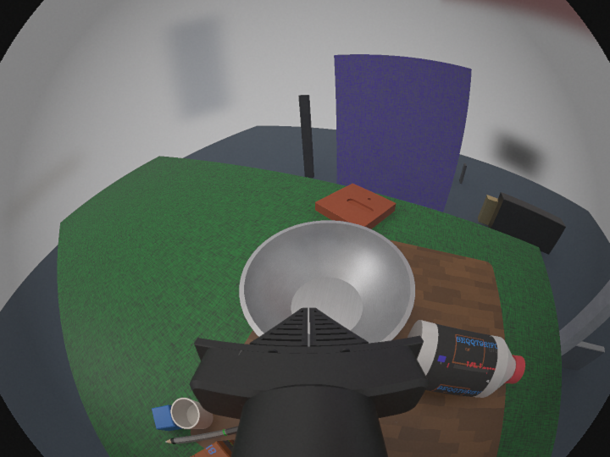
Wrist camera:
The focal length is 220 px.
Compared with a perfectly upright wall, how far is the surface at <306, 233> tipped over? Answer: 14°
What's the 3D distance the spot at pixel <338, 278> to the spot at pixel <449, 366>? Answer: 6.7 inches
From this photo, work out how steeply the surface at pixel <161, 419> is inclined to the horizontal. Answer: 0°
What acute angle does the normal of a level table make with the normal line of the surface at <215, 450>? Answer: 1°
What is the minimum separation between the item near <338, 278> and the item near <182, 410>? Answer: 3.6 inches
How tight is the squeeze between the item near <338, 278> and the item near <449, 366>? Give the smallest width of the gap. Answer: 0.5 inches
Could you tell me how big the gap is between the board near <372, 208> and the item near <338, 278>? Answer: 2.3 inches
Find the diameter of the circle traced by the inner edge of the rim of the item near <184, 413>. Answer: 1.1 inches
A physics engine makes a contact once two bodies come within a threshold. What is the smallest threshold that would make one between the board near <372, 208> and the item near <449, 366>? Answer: 6.6 inches
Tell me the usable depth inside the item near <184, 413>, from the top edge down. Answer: 1.0 inches
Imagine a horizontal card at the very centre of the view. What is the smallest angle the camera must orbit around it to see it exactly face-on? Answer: 51°
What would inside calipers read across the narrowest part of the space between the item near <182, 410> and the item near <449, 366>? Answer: 6.8 inches
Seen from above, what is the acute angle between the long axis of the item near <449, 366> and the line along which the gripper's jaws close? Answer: 26°
